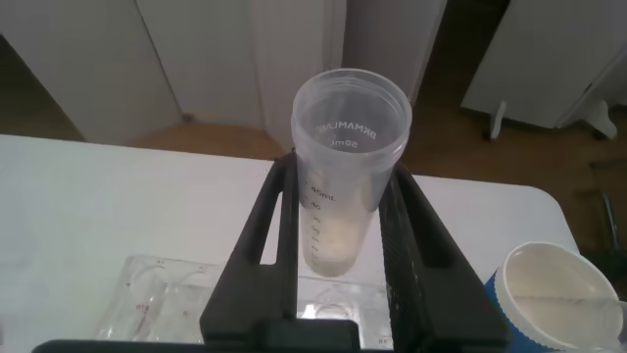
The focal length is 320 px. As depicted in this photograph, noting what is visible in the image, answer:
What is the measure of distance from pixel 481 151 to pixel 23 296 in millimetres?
1459

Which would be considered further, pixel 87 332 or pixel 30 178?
pixel 30 178

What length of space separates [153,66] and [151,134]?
0.339 m

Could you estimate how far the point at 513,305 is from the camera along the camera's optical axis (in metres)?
0.220

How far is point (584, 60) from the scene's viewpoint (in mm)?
1116

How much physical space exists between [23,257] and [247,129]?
1.160m

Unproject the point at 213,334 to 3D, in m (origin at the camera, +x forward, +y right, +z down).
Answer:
(0.062, -0.019, 0.030)

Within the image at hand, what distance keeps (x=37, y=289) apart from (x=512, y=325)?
43.2 cm

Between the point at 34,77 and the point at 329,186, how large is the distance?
92.96 inches

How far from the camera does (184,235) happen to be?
35.2 centimetres

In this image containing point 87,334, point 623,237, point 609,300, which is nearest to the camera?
point 609,300

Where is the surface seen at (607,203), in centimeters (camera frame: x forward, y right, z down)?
(106.9, 100.8, 7.8)

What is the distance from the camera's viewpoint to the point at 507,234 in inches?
13.84

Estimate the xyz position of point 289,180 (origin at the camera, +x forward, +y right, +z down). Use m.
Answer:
(0.110, -0.007, 0.000)

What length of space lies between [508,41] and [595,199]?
68.1 cm

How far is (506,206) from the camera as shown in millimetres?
373

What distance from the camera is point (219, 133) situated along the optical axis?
144.3 cm

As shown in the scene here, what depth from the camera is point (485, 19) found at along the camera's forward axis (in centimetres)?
190.4

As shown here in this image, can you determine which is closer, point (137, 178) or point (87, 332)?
point (87, 332)

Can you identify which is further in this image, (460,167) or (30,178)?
(460,167)

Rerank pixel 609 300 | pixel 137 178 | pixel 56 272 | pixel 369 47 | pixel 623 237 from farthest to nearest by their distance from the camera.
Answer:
pixel 623 237 → pixel 369 47 → pixel 137 178 → pixel 56 272 → pixel 609 300

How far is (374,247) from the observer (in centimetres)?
34.5

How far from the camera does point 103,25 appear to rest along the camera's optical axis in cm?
107.8
